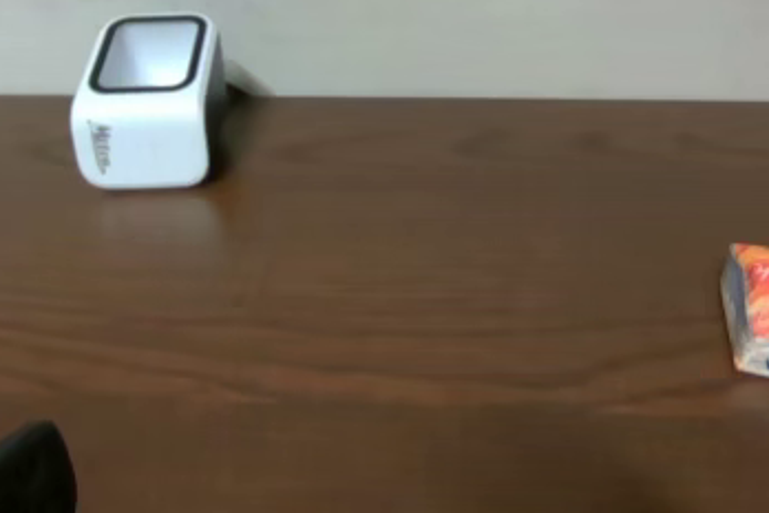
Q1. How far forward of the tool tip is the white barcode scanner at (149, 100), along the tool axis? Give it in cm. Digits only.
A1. 37.9

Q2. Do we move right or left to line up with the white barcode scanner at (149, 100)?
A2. left

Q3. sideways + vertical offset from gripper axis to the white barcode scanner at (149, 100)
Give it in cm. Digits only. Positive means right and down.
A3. -17.3, 5.9

